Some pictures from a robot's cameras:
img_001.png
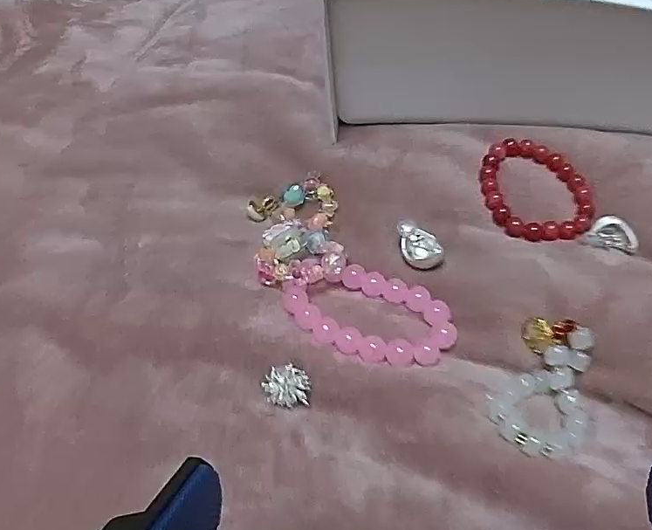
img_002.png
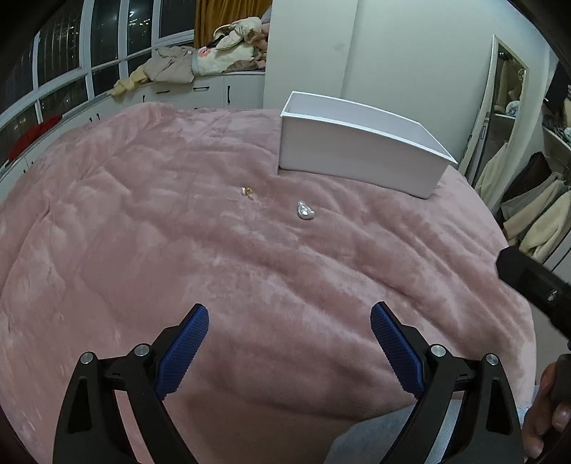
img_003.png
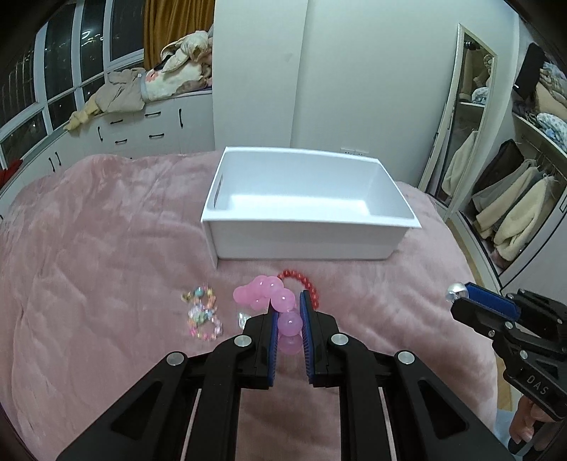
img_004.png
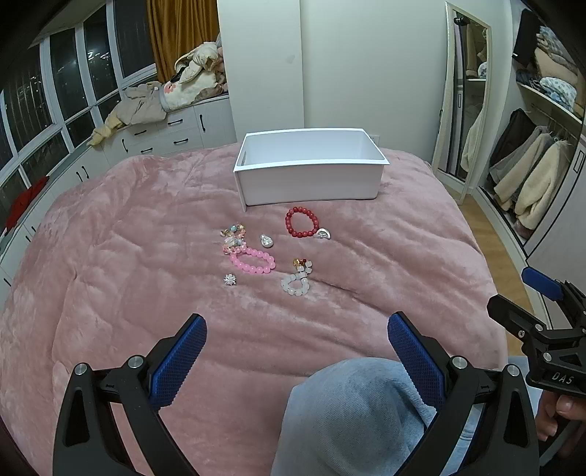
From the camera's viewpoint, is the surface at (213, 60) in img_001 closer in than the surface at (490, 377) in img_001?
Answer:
no
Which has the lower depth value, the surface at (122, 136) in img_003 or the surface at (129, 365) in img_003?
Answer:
The surface at (129, 365) in img_003, by the look of it.
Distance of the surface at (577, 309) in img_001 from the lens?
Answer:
I'd say 0.226 metres.
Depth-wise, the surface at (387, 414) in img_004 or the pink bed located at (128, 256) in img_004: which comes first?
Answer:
The surface at (387, 414) in img_004 is closer.
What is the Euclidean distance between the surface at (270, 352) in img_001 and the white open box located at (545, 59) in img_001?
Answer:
Looks like 0.214 metres.
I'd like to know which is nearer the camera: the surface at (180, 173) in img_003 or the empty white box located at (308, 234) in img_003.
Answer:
The closer one is the empty white box located at (308, 234) in img_003.
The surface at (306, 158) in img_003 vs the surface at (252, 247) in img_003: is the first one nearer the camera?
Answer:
no
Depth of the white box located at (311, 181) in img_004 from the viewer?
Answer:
It's roughly 0.411 metres from the lens.
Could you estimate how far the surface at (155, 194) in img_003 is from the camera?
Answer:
It's 0.400 metres away.
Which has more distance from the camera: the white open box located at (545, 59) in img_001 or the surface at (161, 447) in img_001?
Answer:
The white open box located at (545, 59) in img_001, by depth.
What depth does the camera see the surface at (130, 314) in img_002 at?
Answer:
The camera is 0.167 metres from the surface at (130, 314) in img_002.
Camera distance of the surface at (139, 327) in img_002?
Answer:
It's 0.161 metres away.
